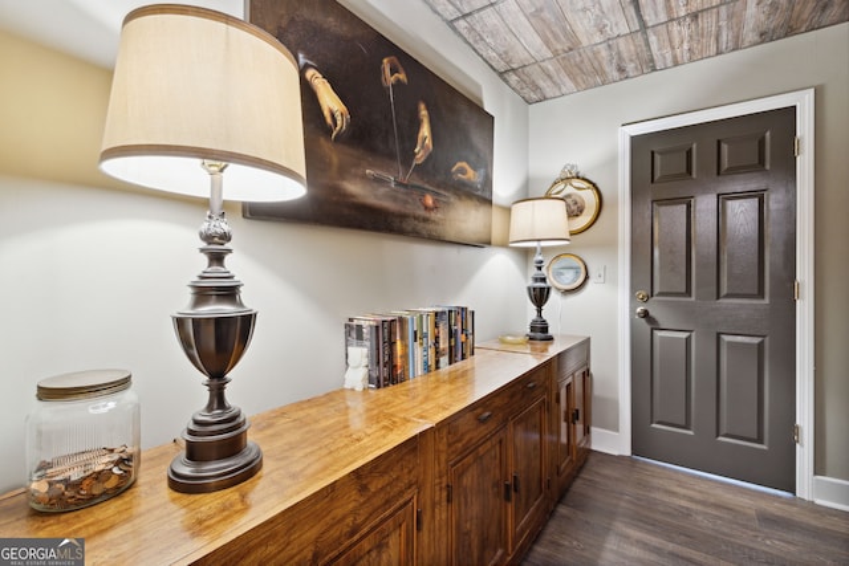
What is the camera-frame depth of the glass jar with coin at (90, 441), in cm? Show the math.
Edge pixels: (84, 370), (84, 507)
Physical size across the view ≈ 24.2 cm
Size in pixels = 507 - 370 = 137 px
Focal length ≈ 380 px
Depth = focal length · physical size / size in pixels = 380 · 24.2 / 137 = 67.1 cm
